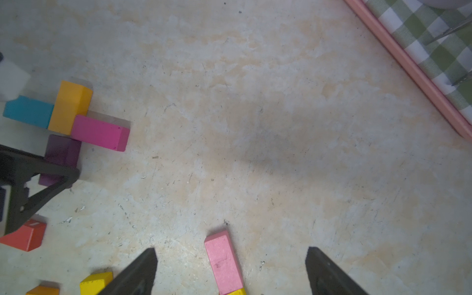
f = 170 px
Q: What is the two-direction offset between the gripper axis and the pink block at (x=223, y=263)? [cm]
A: 1.2 cm left / 10.0 cm down
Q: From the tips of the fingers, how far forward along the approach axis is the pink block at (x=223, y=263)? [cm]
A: roughly 5.4 cm
